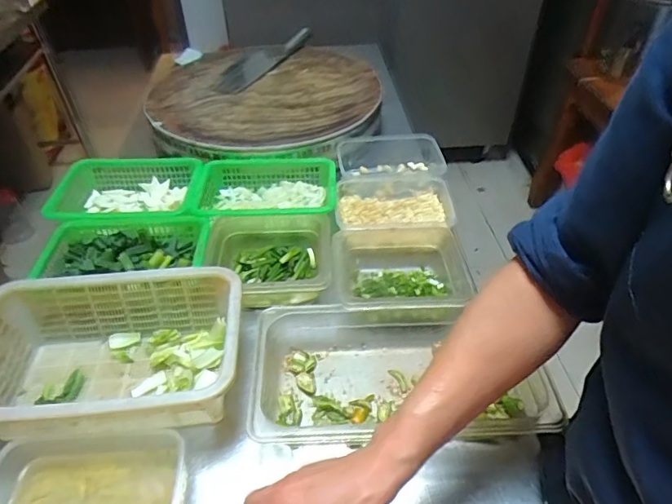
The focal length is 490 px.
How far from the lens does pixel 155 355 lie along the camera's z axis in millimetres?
596

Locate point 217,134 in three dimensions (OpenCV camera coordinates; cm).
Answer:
(-21.4, -21.1, 89.1)

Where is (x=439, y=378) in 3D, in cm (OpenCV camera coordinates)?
(7.8, 9.6, 37.6)

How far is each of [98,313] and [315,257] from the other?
297mm

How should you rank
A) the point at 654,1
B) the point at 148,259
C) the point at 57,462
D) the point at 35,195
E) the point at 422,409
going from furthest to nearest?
the point at 35,195 > the point at 654,1 > the point at 148,259 > the point at 57,462 > the point at 422,409

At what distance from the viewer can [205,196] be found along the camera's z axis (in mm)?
831

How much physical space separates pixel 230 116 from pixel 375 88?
0.29 meters

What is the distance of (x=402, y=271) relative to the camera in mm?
704

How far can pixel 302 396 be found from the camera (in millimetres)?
567

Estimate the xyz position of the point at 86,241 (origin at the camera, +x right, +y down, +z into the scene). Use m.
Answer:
(-0.361, -0.015, 0.715)

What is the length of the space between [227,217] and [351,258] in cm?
18.9

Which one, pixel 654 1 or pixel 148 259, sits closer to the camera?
pixel 148 259

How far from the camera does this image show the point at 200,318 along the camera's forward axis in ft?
2.05

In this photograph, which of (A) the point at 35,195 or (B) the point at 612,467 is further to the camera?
(A) the point at 35,195

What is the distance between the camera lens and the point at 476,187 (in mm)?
2139

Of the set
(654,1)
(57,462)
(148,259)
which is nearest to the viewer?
(57,462)

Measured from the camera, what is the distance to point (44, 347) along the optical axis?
61.2cm

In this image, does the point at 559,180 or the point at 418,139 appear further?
the point at 559,180

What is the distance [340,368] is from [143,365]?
241 millimetres

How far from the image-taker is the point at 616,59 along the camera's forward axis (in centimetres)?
145.7

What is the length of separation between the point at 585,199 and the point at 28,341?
2.043 ft

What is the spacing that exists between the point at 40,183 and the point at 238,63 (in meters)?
1.35

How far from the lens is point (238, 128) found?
88.8cm
